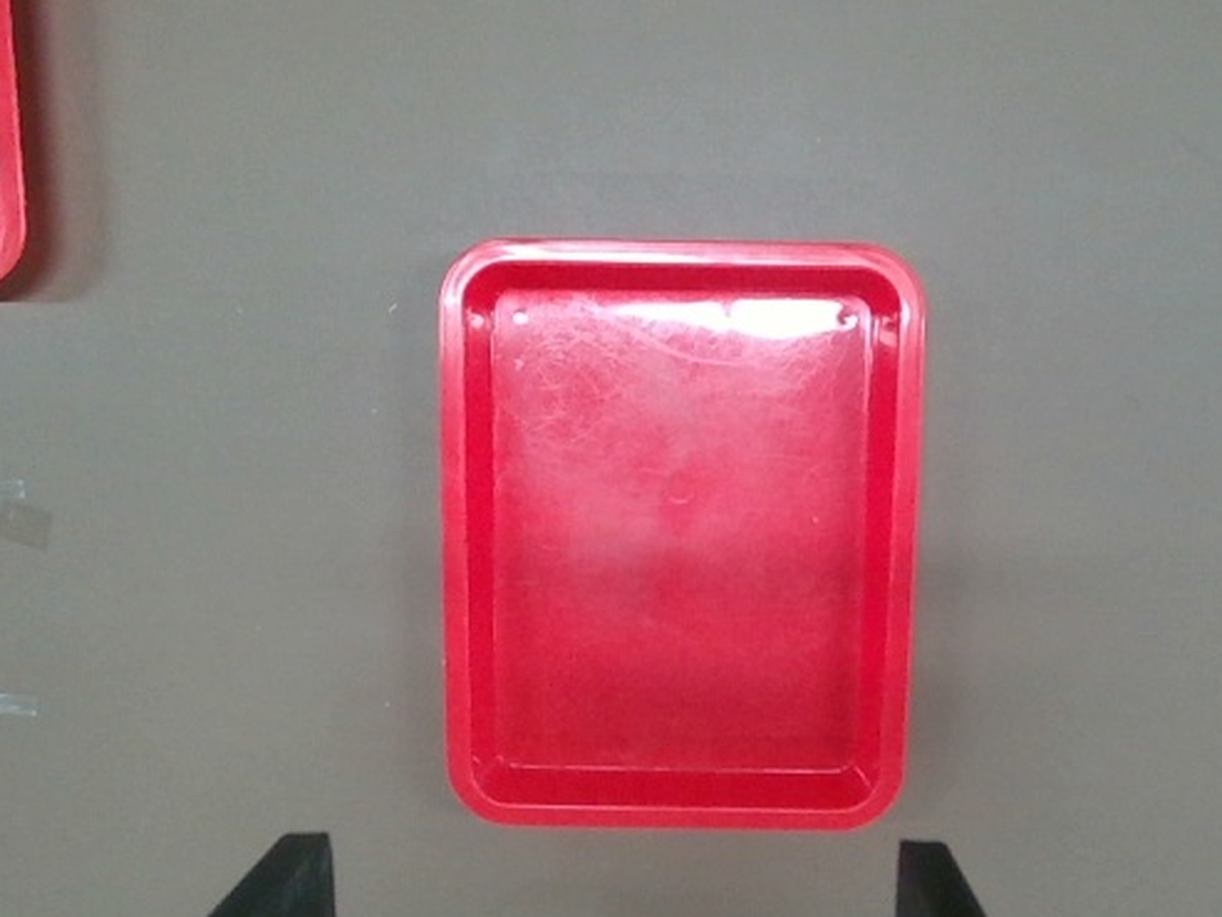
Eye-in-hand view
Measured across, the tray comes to 26.7 cm.
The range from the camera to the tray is 53.7 cm.
